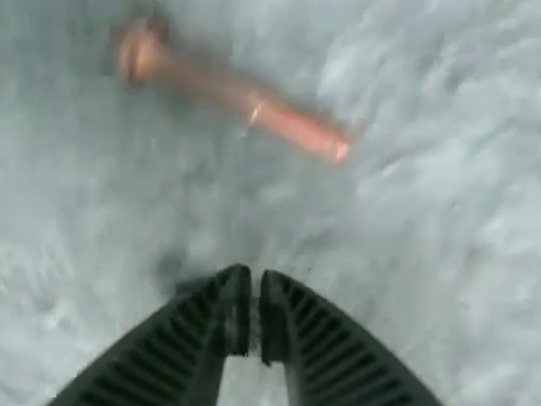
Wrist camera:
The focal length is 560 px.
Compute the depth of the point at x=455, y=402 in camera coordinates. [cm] I'd say 17.8 cm.
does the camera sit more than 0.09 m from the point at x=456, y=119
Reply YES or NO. YES
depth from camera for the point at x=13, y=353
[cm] Roughly 20.8 cm from the viewpoint.
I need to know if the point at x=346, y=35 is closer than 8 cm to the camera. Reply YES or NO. NO
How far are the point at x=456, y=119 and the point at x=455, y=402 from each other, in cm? I get 8.9 cm.
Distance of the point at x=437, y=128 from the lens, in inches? Maybe 6.1 in.
